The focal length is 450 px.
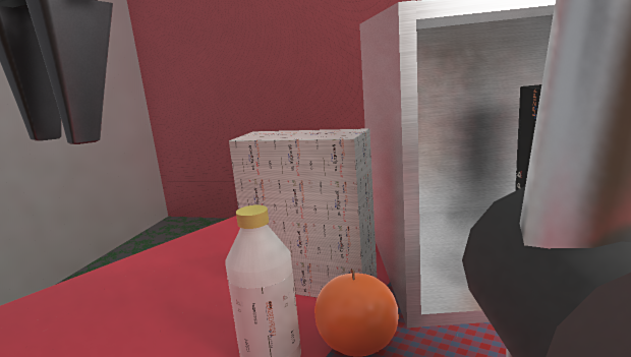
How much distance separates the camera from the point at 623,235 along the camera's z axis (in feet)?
0.711

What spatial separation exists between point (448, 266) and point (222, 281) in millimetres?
310

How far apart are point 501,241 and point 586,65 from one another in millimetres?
112

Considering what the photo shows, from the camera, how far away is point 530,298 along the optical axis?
0.230 metres

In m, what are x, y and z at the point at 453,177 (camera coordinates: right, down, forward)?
(0.227, -0.001, 0.759)

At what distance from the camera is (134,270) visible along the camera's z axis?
0.691 metres

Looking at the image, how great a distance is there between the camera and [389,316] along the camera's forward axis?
42.7 centimetres

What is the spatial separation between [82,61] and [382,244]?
0.496 m

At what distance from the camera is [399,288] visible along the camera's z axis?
522mm

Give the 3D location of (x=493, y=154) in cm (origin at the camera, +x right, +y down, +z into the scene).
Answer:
(28.8, -3.9, 75.0)

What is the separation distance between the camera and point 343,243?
0.533 metres

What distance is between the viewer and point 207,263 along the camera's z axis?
692 mm

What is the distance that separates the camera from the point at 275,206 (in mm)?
555

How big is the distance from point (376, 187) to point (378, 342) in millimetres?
276

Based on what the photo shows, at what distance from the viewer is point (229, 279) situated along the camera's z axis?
1.388ft

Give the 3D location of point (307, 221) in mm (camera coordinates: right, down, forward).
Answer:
(-10, 52, 543)

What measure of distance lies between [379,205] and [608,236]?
1.393ft
